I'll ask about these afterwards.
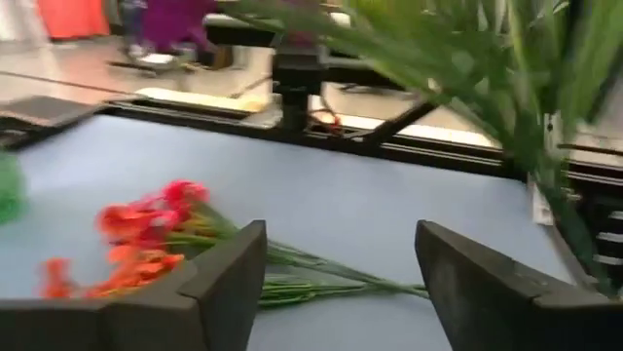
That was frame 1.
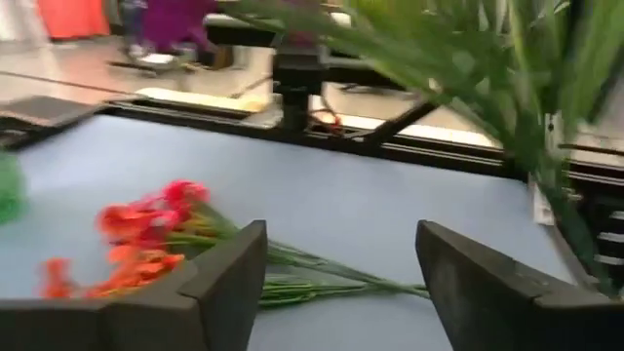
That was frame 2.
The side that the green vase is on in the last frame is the left.
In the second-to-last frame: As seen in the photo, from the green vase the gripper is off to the right.
